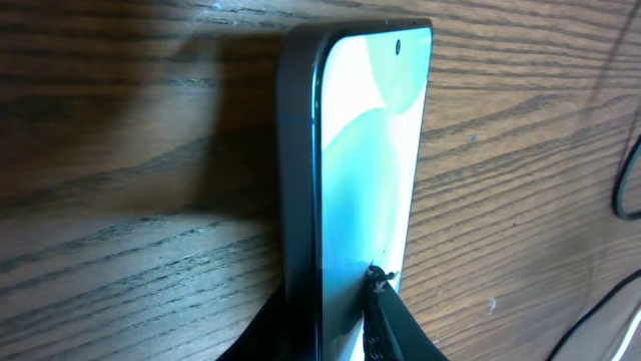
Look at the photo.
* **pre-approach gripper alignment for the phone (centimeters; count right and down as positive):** [+0.7, -6.3]
